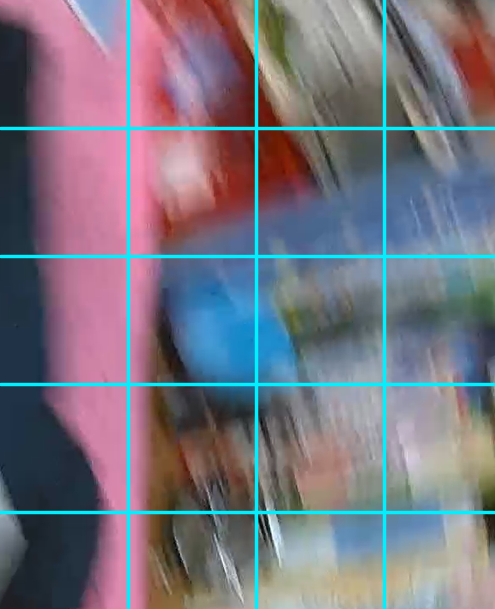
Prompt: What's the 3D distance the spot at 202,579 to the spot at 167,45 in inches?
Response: 19 in.

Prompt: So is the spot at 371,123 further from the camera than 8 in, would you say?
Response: Yes.

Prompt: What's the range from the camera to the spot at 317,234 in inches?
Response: 18 in.

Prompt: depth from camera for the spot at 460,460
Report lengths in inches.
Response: 15 in.

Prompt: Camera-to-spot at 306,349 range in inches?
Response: 17 in.

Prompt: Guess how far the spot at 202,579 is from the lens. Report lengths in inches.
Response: 15 in.

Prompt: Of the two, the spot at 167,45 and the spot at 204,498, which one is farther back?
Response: The spot at 167,45.

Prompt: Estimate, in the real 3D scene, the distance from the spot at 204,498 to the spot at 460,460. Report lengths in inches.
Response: 7 in.

